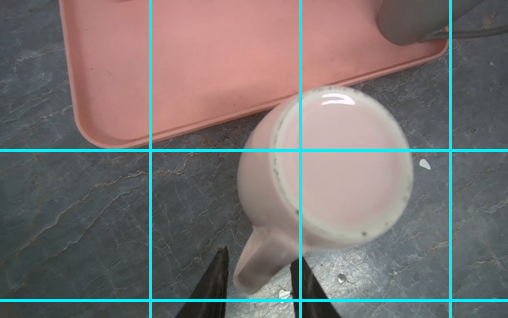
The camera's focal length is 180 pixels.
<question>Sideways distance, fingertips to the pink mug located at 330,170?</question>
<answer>2.5 cm to the right.</answer>
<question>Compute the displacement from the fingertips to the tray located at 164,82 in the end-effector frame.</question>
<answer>8.8 cm to the left, 7.1 cm up, 11.9 cm forward.</answer>
